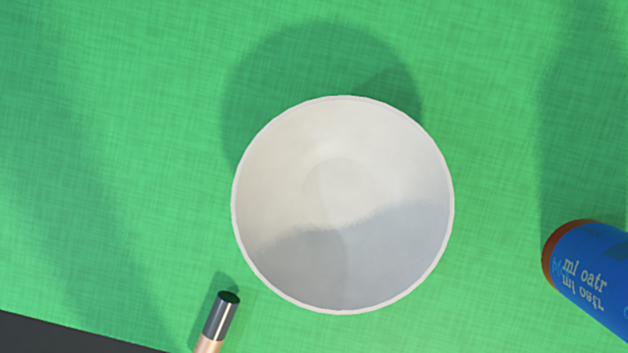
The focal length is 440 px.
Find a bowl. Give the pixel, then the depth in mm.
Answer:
(342, 205), 365 mm

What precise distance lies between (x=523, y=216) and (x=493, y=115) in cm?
8.9

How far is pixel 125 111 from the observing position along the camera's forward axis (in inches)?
14.34

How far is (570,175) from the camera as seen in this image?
1.182ft

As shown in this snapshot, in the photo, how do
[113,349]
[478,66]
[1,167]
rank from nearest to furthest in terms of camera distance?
1. [478,66]
2. [1,167]
3. [113,349]

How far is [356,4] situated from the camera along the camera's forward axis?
1.140 ft

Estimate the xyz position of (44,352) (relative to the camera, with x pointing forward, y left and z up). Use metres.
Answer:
(1.369, 0.844, -0.552)

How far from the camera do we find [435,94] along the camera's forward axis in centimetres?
35.5

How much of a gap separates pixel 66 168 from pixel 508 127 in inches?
14.63

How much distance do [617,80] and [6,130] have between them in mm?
504

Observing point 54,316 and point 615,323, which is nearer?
point 615,323

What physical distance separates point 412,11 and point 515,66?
3.69 inches

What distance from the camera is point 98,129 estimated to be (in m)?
0.367

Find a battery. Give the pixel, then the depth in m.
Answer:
(218, 323), 0.364 m

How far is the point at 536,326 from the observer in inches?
14.89

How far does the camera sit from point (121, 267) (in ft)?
1.255

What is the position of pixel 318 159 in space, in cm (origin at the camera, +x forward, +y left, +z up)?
(36.0, -0.4, 1.4)

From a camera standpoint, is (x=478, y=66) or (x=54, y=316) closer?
(x=478, y=66)

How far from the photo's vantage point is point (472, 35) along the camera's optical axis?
0.348 m
